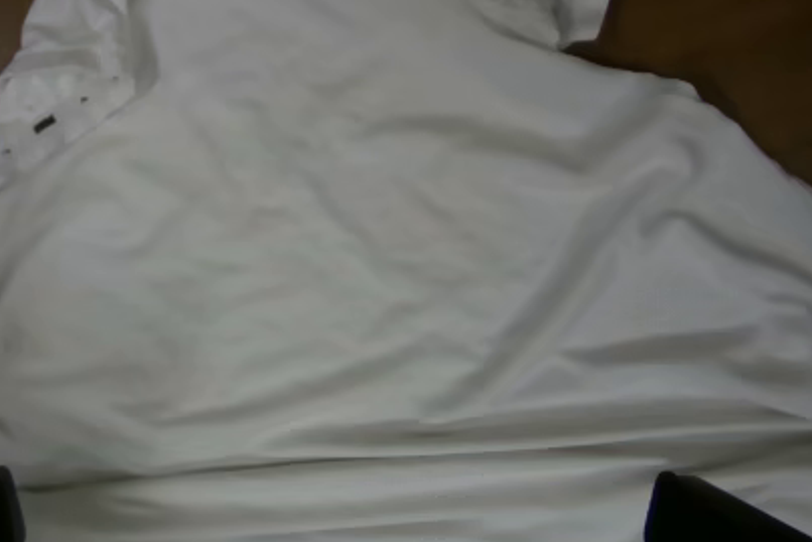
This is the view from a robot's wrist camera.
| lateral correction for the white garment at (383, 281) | Right. |
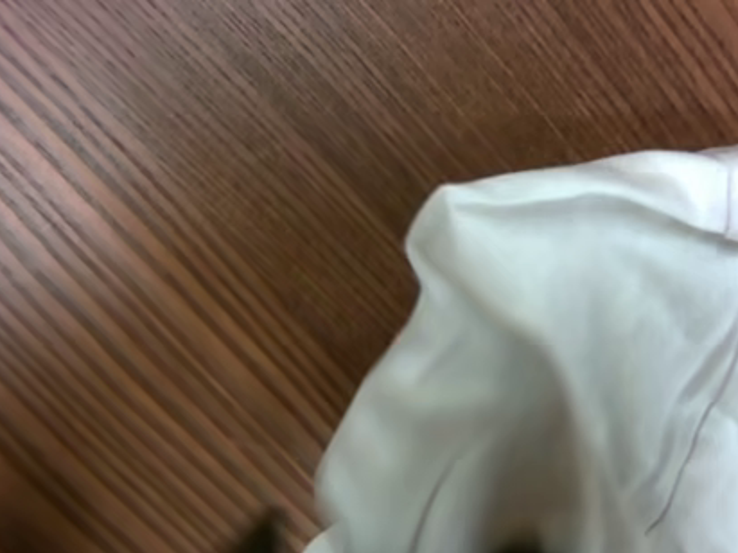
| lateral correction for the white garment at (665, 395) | Right. |
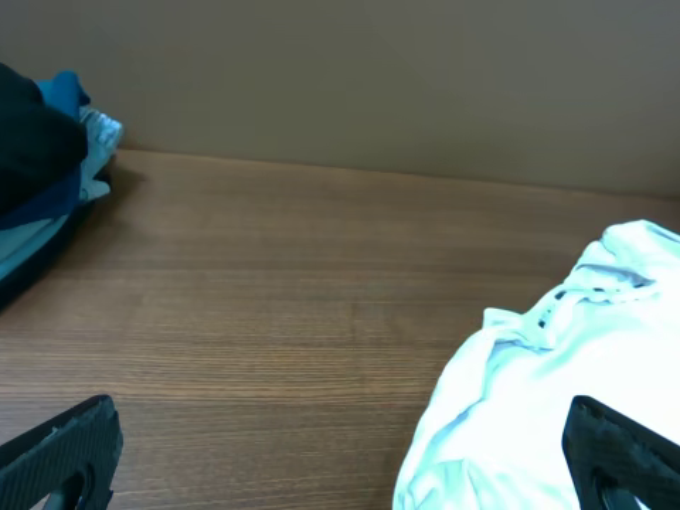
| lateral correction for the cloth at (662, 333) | Right. |
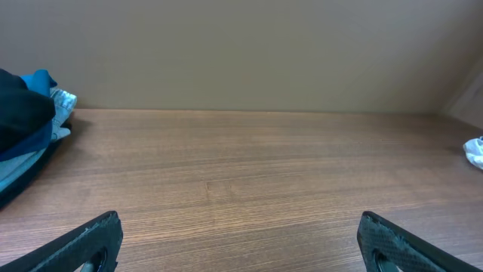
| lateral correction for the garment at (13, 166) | Left. |
